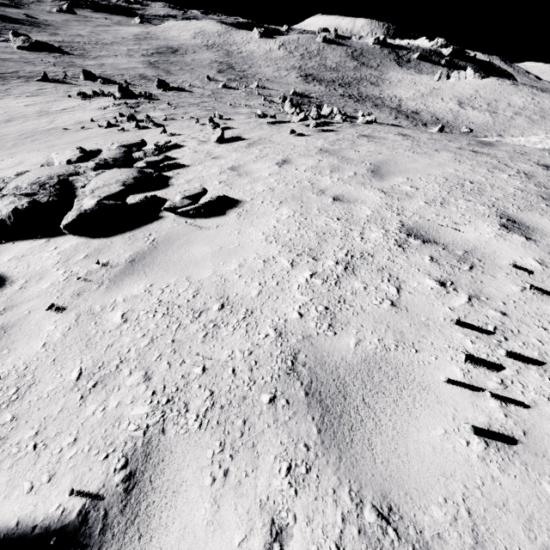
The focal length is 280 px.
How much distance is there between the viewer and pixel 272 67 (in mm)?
70000

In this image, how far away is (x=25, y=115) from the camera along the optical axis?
19.1 meters

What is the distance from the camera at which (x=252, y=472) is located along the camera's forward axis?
1.38 metres

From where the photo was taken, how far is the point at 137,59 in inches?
2344

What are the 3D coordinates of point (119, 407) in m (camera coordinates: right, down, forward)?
(-0.98, 0.84, 1.73)

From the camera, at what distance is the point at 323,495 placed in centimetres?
127

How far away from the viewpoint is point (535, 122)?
45312 mm

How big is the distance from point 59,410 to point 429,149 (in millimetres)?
7395

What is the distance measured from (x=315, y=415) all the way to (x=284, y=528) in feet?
1.70

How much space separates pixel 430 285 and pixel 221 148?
7.14m

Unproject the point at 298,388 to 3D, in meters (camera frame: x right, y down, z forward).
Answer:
(0.15, 0.71, 1.71)

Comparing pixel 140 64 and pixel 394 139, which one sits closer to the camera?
pixel 394 139

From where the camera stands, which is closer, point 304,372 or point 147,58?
point 304,372

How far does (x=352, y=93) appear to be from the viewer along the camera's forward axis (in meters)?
57.9

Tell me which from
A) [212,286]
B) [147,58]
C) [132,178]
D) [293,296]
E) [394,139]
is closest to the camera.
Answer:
[293,296]

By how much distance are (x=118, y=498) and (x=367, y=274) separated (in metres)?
2.31

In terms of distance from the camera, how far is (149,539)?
1.21 meters

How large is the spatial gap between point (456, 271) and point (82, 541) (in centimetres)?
303

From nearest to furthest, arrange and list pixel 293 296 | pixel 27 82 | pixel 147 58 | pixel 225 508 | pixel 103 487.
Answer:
pixel 225 508 → pixel 103 487 → pixel 293 296 → pixel 27 82 → pixel 147 58

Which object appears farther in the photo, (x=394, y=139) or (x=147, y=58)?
(x=147, y=58)

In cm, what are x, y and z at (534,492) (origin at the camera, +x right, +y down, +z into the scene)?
(113, 95, 120)

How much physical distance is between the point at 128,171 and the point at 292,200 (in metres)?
3.59

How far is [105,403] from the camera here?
5.80 feet
